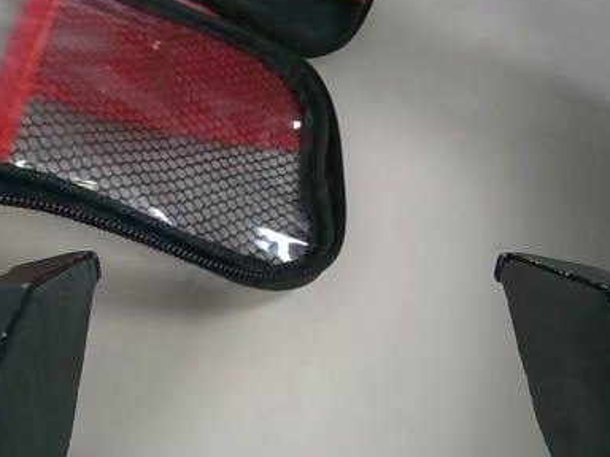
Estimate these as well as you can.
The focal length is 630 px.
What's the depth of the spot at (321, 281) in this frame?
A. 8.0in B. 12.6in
A
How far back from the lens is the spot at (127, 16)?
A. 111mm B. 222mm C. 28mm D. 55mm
B
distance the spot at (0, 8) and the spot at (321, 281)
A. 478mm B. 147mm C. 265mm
B
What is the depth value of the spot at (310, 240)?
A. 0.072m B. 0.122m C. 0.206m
C
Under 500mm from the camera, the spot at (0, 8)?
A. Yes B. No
A
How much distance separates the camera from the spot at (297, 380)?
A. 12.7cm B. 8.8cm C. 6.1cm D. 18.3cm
D
